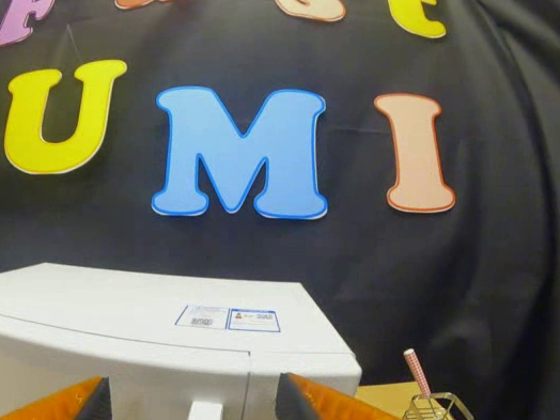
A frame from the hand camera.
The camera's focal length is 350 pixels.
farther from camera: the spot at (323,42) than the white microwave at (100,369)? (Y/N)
Y
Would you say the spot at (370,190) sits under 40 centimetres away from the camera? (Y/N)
N
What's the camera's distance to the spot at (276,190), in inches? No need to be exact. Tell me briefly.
Along the camera's viewing axis, the spot at (276,190) is 27 inches out.
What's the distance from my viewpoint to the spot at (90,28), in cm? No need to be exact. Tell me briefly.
The spot at (90,28) appears at a camera distance of 71 centimetres.
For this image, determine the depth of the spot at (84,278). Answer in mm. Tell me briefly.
From the lens, the spot at (84,278) is about 368 millimetres away.
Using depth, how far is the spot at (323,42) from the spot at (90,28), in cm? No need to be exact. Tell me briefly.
The real-world distance between the spot at (323,42) and the spot at (90,28) is approximately 59 centimetres.
